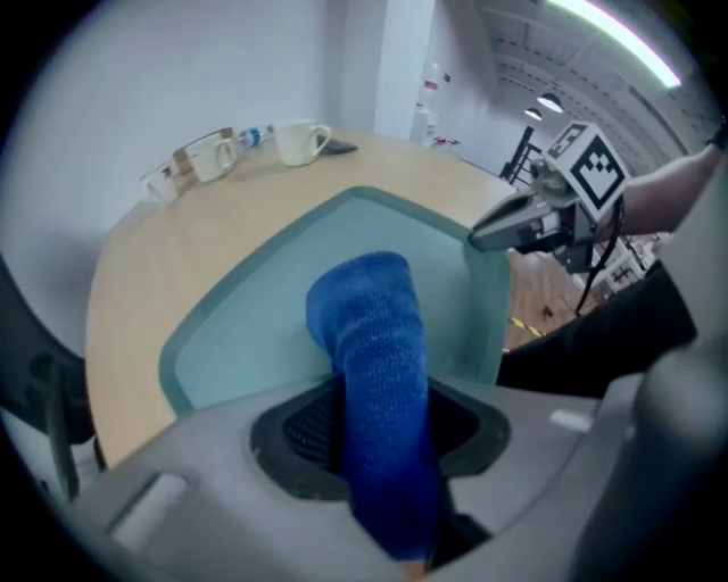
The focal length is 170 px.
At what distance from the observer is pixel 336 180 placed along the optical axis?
267 millimetres

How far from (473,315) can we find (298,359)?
6.22 inches

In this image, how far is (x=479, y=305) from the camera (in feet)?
0.509

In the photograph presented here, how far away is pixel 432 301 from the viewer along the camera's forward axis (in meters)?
0.152

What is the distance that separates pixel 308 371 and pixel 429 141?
1849mm

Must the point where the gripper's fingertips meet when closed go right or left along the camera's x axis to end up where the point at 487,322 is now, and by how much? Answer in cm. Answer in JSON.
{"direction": "right", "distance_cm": 10.8}

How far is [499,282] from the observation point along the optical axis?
0.561 feet

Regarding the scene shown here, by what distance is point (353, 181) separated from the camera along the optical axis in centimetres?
26.9

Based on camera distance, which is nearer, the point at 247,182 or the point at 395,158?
the point at 247,182

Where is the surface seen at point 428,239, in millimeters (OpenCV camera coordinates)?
(73, -59, 199)

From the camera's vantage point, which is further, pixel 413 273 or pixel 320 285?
pixel 413 273

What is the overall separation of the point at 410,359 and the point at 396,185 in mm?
291

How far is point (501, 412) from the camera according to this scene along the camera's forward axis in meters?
0.044

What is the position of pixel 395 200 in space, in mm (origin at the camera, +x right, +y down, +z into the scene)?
(38, -125, 229)

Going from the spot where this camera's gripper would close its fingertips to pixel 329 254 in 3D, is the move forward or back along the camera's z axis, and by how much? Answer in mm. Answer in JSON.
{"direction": "forward", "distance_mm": 61}

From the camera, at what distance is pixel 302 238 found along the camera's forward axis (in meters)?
0.181

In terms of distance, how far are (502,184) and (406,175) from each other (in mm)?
321

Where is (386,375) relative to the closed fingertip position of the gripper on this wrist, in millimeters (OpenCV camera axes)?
(0, -13, -38)

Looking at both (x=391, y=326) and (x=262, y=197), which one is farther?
(x=262, y=197)

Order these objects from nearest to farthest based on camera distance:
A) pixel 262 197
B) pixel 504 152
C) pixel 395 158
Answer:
pixel 262 197 < pixel 395 158 < pixel 504 152

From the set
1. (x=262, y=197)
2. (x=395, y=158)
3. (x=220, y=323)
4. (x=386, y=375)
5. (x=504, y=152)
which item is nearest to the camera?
(x=386, y=375)

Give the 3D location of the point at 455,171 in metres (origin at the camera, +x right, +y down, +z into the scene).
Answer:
(0.222, -0.299, 0.361)

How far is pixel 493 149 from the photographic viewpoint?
2089 millimetres

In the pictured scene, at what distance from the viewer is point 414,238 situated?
0.198 metres

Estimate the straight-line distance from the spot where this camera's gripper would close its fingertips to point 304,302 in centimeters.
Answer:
8.0

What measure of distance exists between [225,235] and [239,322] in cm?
13.5

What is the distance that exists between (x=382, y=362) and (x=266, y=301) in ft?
0.378
